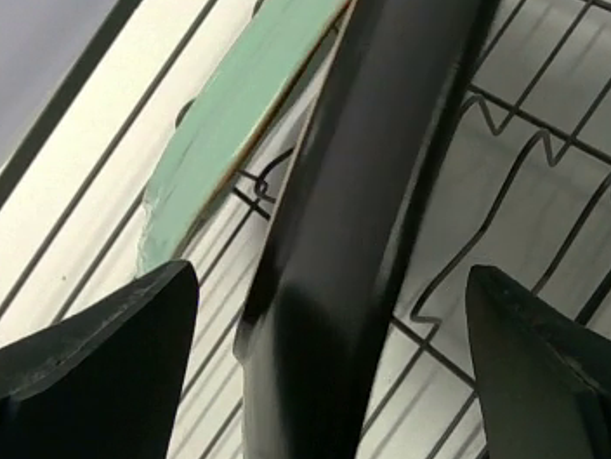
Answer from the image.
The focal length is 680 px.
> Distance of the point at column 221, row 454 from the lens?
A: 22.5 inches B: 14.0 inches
B
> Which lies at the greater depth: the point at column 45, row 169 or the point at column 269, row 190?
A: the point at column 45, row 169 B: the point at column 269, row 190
A
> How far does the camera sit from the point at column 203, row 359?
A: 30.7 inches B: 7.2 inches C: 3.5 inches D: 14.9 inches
D
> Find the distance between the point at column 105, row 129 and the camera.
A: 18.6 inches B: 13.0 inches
A
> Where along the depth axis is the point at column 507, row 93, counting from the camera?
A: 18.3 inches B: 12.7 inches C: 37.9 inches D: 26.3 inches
B
